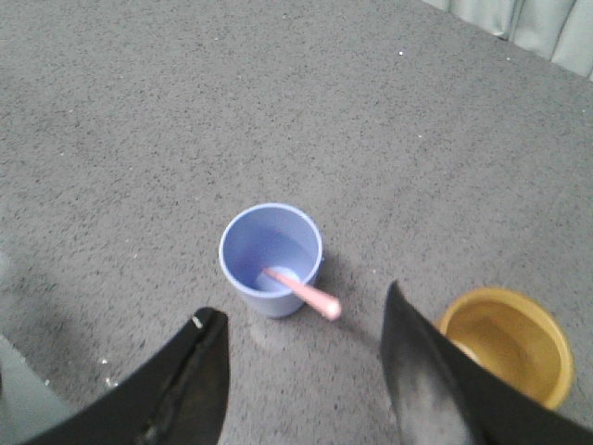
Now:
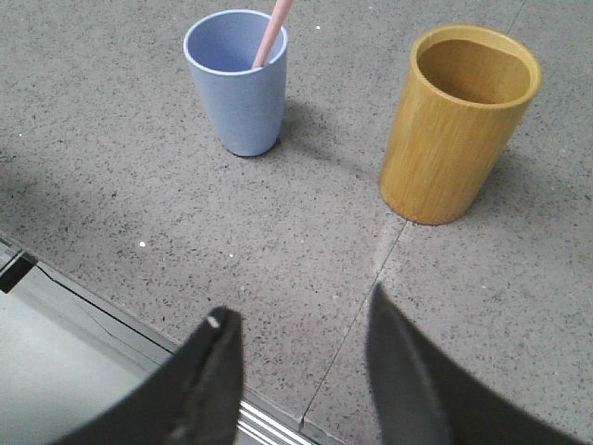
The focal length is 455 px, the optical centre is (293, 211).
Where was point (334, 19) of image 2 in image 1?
[379, 148]
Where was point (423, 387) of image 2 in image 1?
on the gripper
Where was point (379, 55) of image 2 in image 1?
[420, 201]
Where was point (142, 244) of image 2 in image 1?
hidden
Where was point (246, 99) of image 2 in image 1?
[275, 304]
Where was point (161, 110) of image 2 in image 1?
[196, 245]
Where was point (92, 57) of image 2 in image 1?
[136, 167]
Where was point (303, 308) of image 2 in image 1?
out of view
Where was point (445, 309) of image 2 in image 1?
out of view
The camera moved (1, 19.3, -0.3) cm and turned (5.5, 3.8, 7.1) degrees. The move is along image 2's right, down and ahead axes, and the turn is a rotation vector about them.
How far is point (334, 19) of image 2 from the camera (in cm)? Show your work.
Same point in image 1: (379, 148)
Lens distortion: small
Corrected for the turn = (379, 148) rotated by (-5.5, -3.8, -7.1) degrees = (342, 184)
Shift in y = 184 - 19 = 165 px
Pixels from centre = 184 - 211 = -27 px
Depth = (focal length * move down - pixels from centre * move ahead) / shift = (455 * 19.3 - (-27) * (-0.3)) / 165 = (8781.5 - 8.1) / 165 = 8773.4 / 165 = 53.2 cm
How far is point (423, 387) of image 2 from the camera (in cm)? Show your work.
Same point in image 1: it moves with the camera, so can't triangulate
Estimated depth ≈ 7.4 cm
